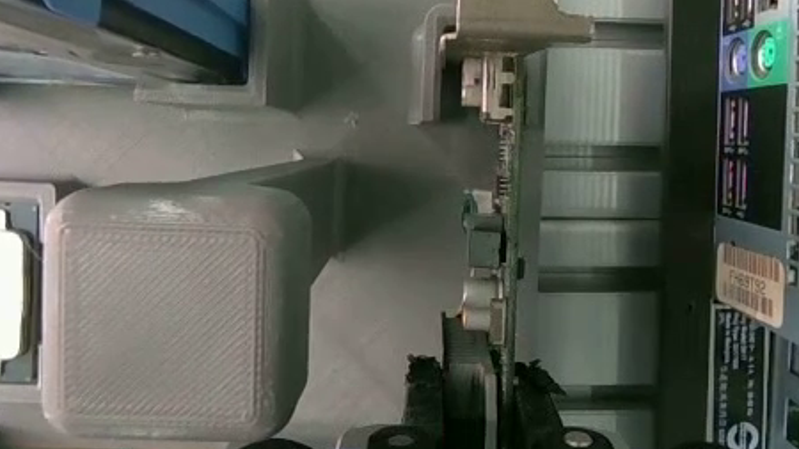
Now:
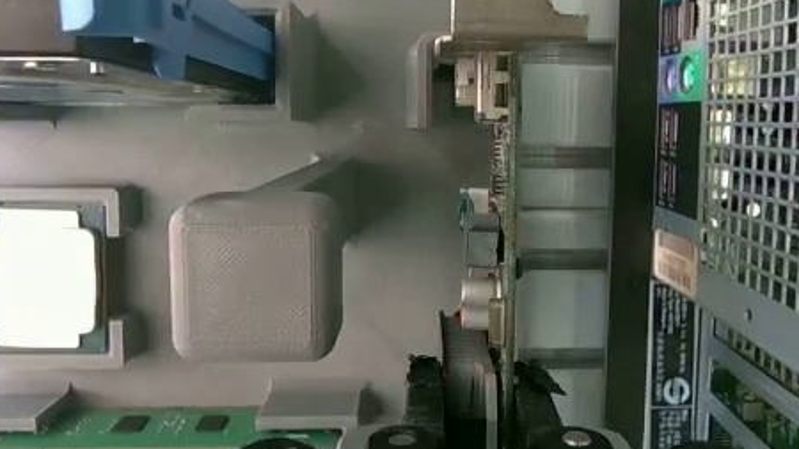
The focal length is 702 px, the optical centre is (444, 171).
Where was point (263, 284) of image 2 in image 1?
[189, 315]
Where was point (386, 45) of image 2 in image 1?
[387, 26]
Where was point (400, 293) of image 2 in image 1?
[405, 321]
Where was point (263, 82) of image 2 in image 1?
[234, 58]
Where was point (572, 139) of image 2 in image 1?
[614, 136]
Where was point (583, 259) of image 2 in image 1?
[626, 280]
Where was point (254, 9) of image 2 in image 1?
out of view
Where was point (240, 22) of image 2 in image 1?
out of view
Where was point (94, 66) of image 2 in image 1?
out of view
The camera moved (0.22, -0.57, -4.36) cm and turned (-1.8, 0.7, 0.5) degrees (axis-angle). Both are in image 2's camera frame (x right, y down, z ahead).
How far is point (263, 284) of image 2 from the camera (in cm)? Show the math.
In image 1: (189, 315)
Lens distortion: small
With the camera's turn undone = (189, 315) rotated by (1.8, -0.7, -0.5) degrees = (182, 295)
Shift in x = 182 − 263 = -81 px
Pixels from centre = 182 − 444 = -262 px
Depth = (focal length × move right − pixels from centre × move ahead) ÷ shift = (702 × 0.22 − (-262) × (-4.36)) ÷ (-81) = (154.44 − 1142.32) ÷ (-81) = -987.88 ÷ (-81) = 12.2 cm
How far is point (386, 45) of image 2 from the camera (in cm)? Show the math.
In image 1: (387, 26)
Lens distortion: small
With the camera's turn undone = (387, 26) rotated by (1.8, -0.7, -0.5) degrees = (377, 3)
Shift in y = 3 − 45 = -42 px
Pixels from centre = 3 − 171 = -168 px
Depth = (focal length × move down − pixels from centre × move ahead) ÷ shift = (702 × (-0.57) − (-168) × (-4.36)) ÷ (-42) = (-400.14 − 732.48) ÷ (-42) = -1132.62 ÷ (-42) = 27.0 cm
